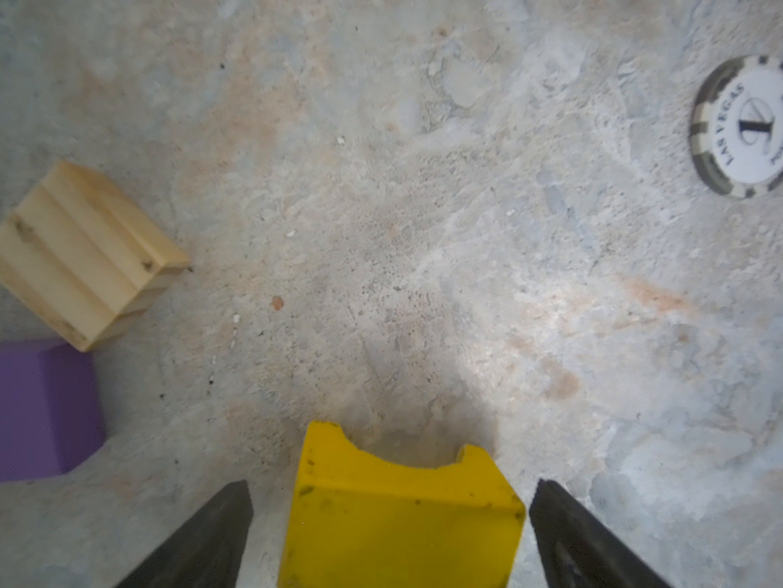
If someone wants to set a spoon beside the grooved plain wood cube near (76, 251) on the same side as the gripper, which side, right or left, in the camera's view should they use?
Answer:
right
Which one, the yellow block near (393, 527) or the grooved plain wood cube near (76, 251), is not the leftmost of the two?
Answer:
the yellow block
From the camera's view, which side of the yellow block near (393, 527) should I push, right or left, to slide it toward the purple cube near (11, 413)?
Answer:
right
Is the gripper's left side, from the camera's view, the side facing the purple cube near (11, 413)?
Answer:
yes
